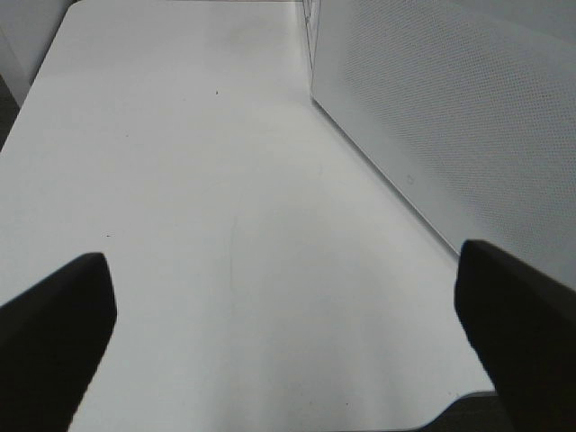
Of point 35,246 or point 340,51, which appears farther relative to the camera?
point 340,51

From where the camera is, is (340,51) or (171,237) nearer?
(171,237)

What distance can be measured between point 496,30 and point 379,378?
0.258 meters

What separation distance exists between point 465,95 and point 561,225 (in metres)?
0.109

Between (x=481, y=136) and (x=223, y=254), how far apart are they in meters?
0.236

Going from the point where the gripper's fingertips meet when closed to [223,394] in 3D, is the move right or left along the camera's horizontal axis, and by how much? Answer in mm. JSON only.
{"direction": "left", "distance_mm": 46}

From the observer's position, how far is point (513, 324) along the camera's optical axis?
3.85 inches

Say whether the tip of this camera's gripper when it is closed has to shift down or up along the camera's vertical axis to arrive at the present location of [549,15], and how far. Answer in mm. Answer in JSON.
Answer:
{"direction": "up", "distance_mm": 132}

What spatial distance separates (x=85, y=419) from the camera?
318 millimetres

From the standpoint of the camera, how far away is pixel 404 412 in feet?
1.072

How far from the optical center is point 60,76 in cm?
56.6

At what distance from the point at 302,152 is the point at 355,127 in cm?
6.4

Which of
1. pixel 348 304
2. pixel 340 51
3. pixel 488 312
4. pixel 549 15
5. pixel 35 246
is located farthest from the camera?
pixel 340 51

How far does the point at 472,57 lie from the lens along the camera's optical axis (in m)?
0.307

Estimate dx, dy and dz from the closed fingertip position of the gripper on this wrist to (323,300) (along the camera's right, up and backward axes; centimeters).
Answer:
(3.2, -5.7, -26.0)

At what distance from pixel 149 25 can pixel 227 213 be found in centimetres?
36.2

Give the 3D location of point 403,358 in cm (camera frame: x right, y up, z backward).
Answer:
(9.2, -12.8, -35.2)

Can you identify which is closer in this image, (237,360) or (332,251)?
(237,360)

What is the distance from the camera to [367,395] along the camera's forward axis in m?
0.333

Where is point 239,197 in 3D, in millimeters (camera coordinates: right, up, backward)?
(-47, -1, -450)

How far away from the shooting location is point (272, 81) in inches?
22.49

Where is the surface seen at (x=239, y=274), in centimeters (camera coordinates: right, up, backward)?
(-4.1, -6.9, -39.5)

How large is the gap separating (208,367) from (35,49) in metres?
0.477

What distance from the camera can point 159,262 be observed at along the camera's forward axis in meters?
0.401

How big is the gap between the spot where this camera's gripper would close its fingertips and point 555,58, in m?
0.231

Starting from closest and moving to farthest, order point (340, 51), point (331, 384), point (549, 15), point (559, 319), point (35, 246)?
point (559, 319) < point (549, 15) < point (331, 384) < point (35, 246) < point (340, 51)

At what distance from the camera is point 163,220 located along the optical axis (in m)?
0.429
